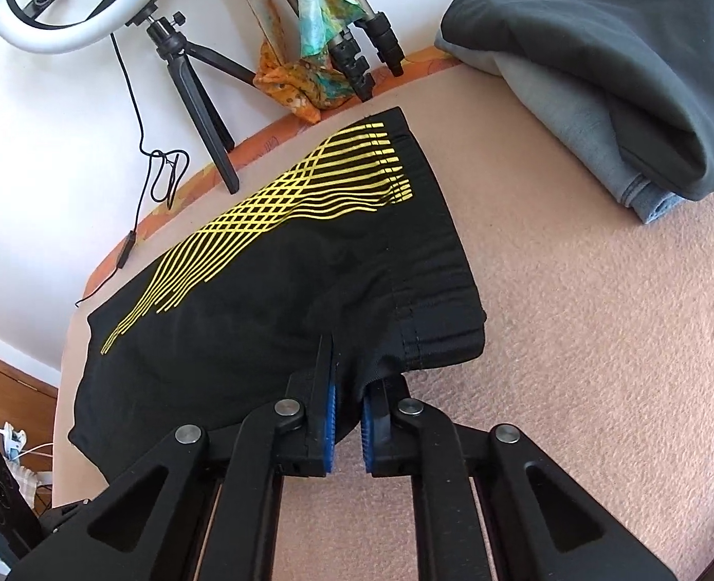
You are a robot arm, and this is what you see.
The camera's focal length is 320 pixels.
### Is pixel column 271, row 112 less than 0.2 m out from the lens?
nope

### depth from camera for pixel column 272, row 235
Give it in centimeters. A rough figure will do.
21 cm

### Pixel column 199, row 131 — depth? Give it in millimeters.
256 mm

